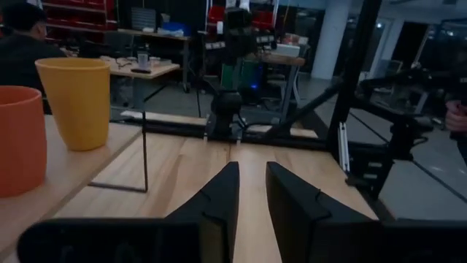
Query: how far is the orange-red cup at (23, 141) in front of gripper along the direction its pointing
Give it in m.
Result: 0.125 m
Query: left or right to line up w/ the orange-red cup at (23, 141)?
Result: left
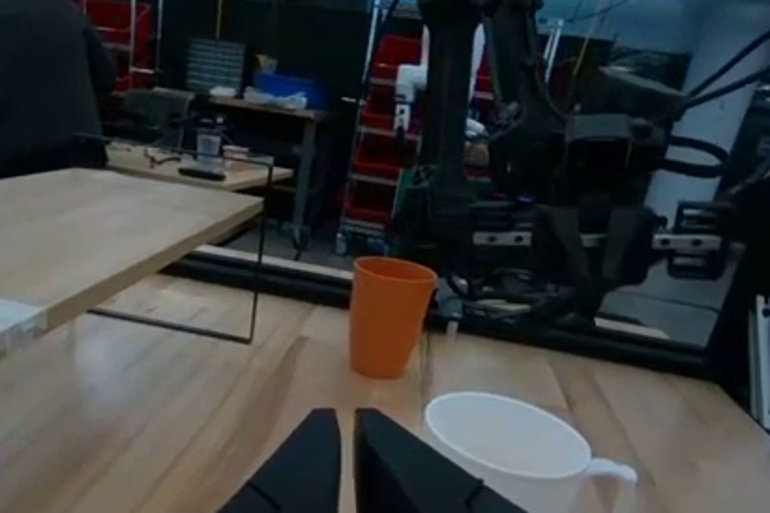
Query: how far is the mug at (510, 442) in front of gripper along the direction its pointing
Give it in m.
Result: 0.203 m
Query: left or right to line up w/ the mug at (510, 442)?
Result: right
